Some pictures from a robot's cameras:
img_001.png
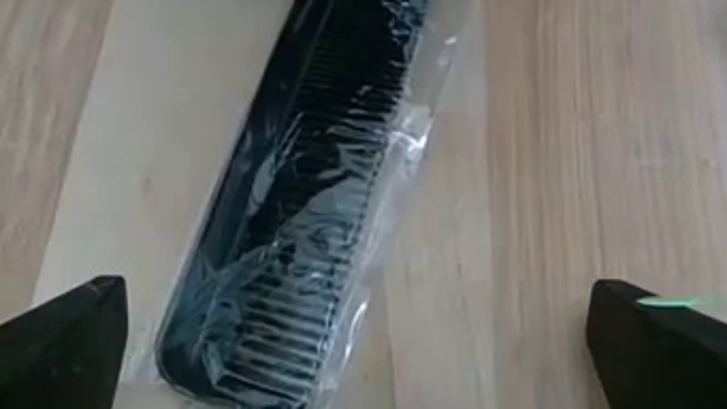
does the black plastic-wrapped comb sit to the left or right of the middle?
left

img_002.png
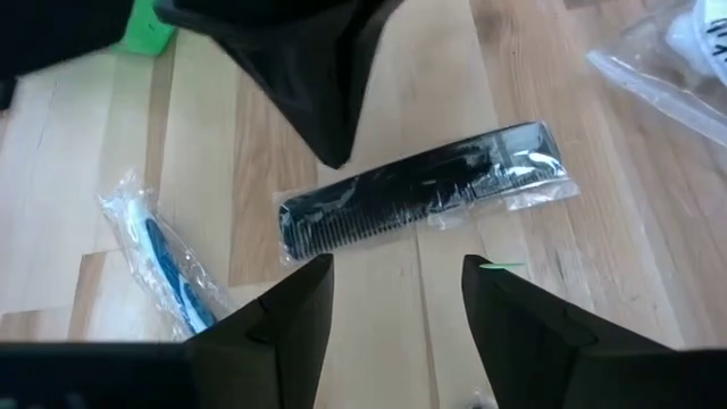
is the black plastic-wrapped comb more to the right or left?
right

